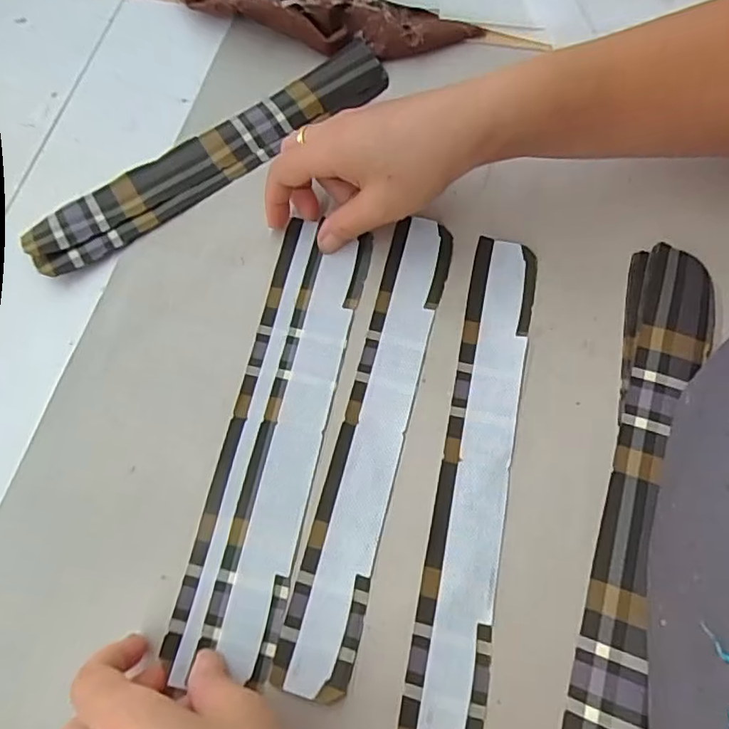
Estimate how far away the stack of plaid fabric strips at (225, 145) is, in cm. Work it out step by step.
Edges: (33, 261), (382, 64)
Real span: about 27.1 cm
Span in pixels = sqrt((382 - 33)^2 + (261 - 64)^2) = 401 px
Focal length: about 560 px
Distance from the camera = focal length * real span / span in pixels = 560 * 27.1 / 401 = 37.8 cm
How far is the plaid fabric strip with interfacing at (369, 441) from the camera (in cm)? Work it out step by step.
Edges: (424, 218), (305, 697)
Real span: about 26.6 cm
Span in pixels = sqrt((424 - 305)^2 + (697 - 218)^2) = 494 px
Distance from the camera = focal length * real span / span in pixels = 560 * 26.6 / 494 = 30.2 cm
